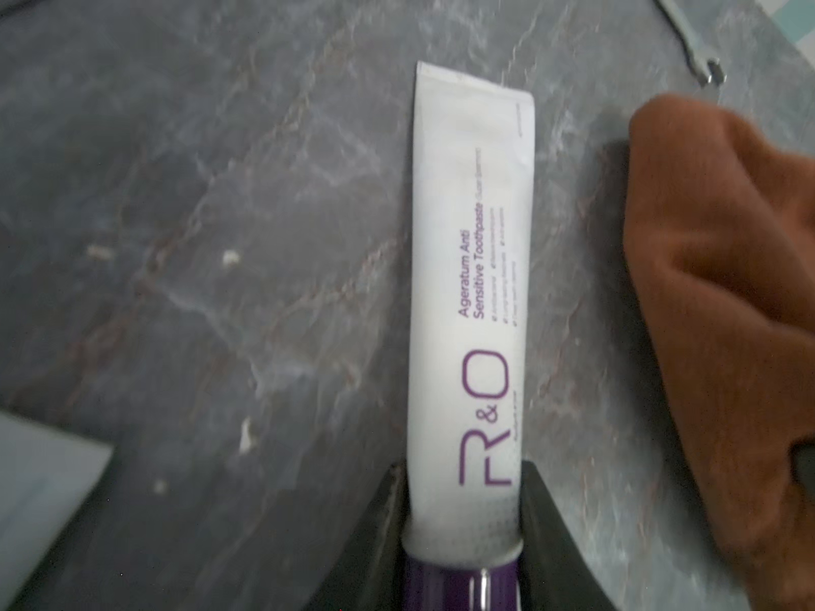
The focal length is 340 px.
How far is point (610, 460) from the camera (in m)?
0.12
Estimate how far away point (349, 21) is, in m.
0.13
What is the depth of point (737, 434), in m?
0.10
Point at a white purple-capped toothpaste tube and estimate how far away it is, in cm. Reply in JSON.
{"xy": [474, 117], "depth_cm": 12.9}
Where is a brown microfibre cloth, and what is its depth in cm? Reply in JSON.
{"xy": [769, 243], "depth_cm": 11.3}
